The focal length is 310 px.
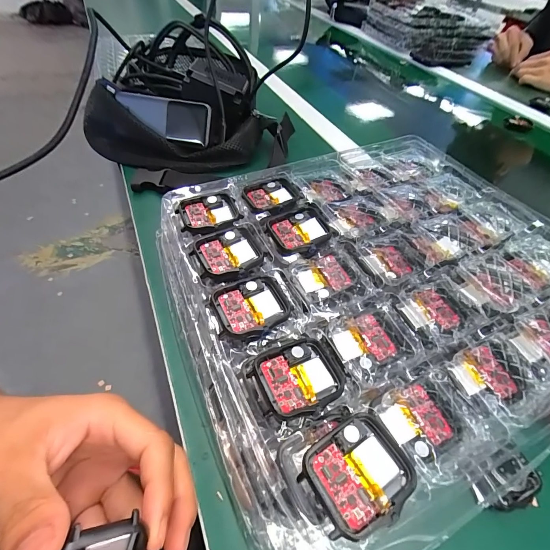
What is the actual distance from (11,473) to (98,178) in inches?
65.66

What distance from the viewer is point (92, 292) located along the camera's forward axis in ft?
3.683

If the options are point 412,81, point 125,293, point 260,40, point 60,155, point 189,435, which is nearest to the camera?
point 189,435

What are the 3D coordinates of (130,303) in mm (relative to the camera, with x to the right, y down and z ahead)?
(-526, 106, 1116)

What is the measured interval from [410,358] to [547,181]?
1200 mm

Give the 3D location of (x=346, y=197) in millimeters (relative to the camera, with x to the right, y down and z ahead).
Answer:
(64, -69, 272)

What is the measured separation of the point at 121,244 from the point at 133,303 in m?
0.300

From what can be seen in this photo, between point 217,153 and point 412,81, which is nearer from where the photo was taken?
point 217,153

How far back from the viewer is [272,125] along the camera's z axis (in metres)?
0.435

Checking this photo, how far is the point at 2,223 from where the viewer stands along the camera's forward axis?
1.283 m

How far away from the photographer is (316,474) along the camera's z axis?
0.136m

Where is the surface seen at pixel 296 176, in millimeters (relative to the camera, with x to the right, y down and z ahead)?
(20, -91, 284)

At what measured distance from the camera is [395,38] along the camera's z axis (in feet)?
2.822

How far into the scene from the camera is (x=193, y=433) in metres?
0.209

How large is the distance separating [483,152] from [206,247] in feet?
3.655

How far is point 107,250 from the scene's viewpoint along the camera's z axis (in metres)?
1.247

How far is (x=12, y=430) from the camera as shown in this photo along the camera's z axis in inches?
6.15

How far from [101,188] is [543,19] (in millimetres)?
1791

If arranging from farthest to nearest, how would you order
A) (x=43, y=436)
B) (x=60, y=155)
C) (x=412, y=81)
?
(x=60, y=155), (x=412, y=81), (x=43, y=436)

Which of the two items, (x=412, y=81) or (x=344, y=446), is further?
(x=412, y=81)

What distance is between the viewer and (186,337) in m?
0.229

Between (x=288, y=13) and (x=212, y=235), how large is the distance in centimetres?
136.2

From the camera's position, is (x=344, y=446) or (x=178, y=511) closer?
(x=344, y=446)
